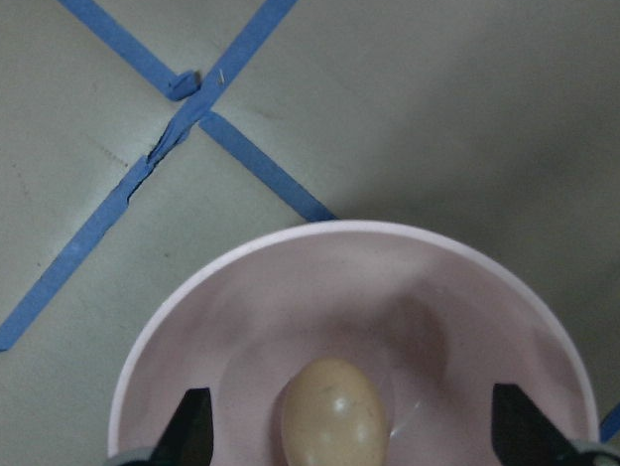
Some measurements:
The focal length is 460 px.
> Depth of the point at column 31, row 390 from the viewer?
21.5 centimeters
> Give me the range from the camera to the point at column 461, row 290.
17.0 centimeters
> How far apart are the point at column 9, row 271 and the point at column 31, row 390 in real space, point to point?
5.7 centimeters
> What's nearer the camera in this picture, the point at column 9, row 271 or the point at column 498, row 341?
the point at column 498, row 341
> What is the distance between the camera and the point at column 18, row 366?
21.4 centimeters
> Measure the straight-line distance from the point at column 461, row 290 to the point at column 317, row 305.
6.1 centimeters
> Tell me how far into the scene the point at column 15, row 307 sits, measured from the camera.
20.9 centimeters
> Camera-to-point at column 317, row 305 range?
19.8 centimeters
